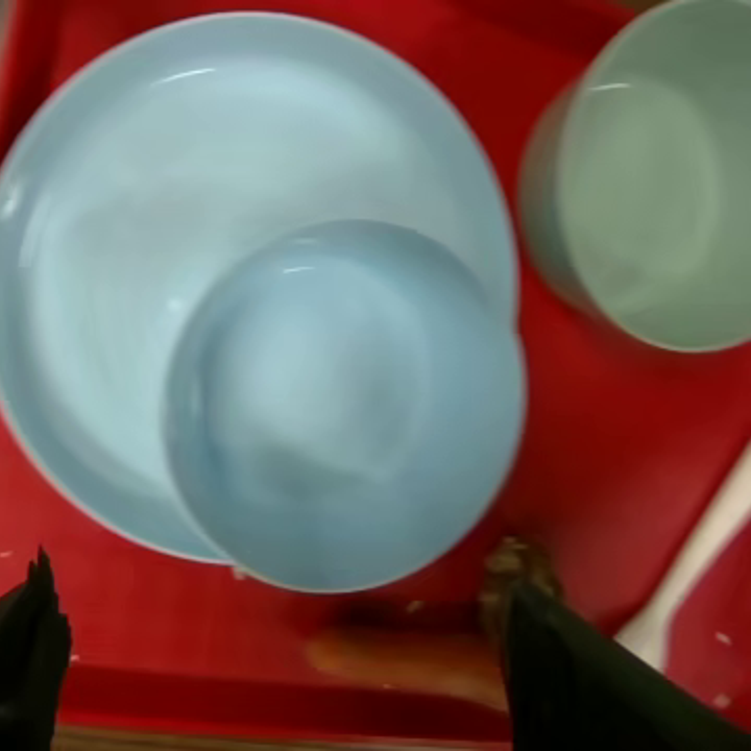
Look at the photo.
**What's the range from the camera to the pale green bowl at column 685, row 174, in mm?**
284

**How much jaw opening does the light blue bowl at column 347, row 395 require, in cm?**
11.9

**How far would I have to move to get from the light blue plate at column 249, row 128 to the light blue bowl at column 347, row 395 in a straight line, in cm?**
10.4

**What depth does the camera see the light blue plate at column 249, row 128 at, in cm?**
23.8

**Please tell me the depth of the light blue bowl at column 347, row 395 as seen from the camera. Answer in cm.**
26.1

